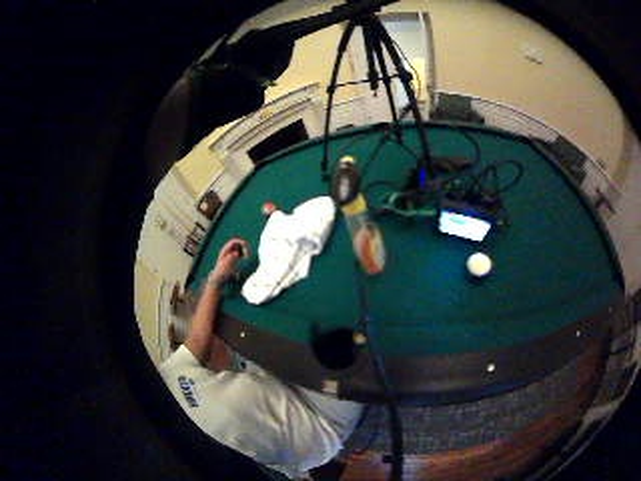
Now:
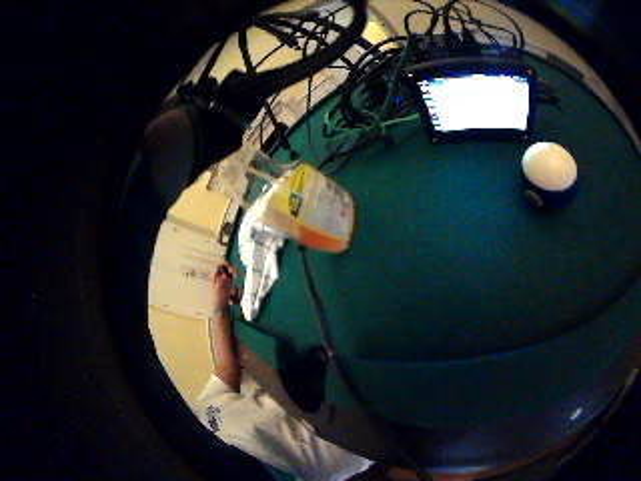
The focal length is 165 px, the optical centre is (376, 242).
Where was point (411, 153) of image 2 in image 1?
[421, 233]
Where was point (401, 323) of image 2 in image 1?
[402, 315]
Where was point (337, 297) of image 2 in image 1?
[365, 299]
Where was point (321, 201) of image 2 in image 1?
[378, 249]
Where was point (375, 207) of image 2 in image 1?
[396, 257]
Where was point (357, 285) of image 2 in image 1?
[380, 294]
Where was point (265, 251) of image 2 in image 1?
[302, 254]
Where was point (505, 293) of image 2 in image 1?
[449, 309]
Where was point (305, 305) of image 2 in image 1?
[335, 301]
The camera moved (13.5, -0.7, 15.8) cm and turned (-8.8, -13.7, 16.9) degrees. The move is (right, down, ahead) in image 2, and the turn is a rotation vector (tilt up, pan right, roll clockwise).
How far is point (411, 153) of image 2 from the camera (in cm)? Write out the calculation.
Match in image 1: (421, 233)
Lens distortion: too large to triangulate
Depth ≈ 19.3 cm
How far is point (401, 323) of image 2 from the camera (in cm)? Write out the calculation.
Match in image 1: (402, 315)
Lens distortion: too large to triangulate
Depth ≈ 13.8 cm
